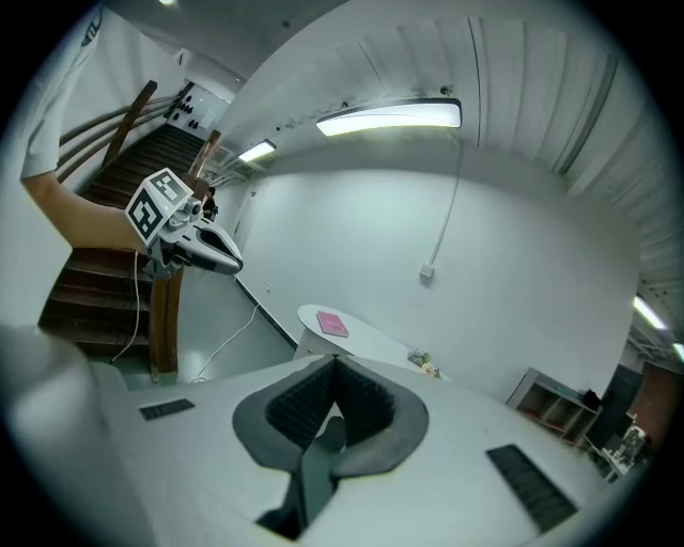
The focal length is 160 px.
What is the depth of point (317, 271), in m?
1.640
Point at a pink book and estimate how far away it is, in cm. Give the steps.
Position in the image: (331, 325)
Opposite edges: (317, 320), (345, 327)
Size in pixels = √((345 − 317)² + (327 − 320)²) = 29 px
Actual size ≈ 18.0 cm
Depth = focal length × actual size / size in pixels = 160 × 18.0 / 29 = 99.3 cm
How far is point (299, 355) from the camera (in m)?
0.968
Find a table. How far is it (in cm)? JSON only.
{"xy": [358, 333], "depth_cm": 103.3}
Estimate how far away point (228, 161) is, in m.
2.516
